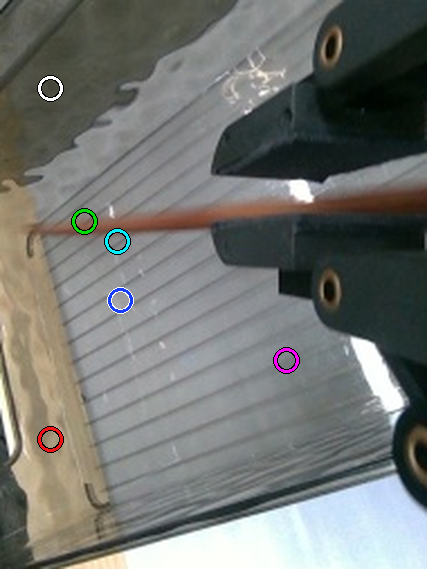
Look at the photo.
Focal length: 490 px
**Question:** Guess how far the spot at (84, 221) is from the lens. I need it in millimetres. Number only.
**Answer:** 249

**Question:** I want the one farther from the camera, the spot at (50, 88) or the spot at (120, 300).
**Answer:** spot at (120, 300)

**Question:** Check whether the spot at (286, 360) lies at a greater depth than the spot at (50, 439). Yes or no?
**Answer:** No.

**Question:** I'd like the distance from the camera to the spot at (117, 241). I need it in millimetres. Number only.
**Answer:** 236

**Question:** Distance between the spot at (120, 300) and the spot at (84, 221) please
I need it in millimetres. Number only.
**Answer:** 47

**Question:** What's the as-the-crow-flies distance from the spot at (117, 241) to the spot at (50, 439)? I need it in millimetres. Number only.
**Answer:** 99

